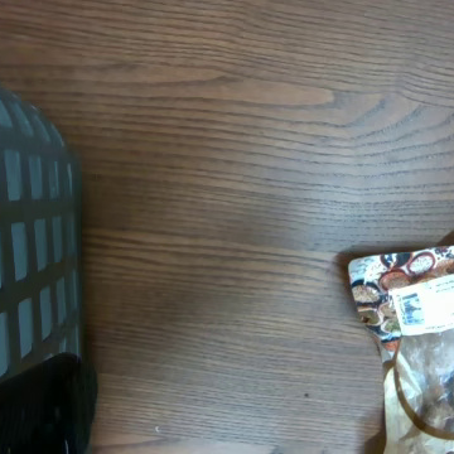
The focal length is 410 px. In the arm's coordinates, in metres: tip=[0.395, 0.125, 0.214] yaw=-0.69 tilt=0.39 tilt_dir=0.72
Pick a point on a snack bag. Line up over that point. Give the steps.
Snack bag: at (448, 298)
Where the gripper would land: (265, 252)
Offset right in the picture ≈ 0.128 m
Offset up in the picture ≈ -0.026 m
Picture right, in the arm's axes = (cos(yaw), sin(yaw)) = (cos(-0.69), sin(-0.69)) = (0.771, -0.637)
Picture up, in the arm's axes = (-sin(yaw), cos(yaw)) = (0.637, 0.771)
Move = offset right × picture right + offset up × picture up = 0.128 × (0.771, -0.637) + (-0.026) × (0.637, 0.771) = (0.082, -0.102) m
Goal = tip + move = (0.395, 0.125) + (0.082, -0.102) = (0.477, 0.023) m
Distance to move = √(0.082² + (-0.102)²) = 0.131 m
Already lined up (within 0.02 m)? 0.131 ≥ 0.02, so no
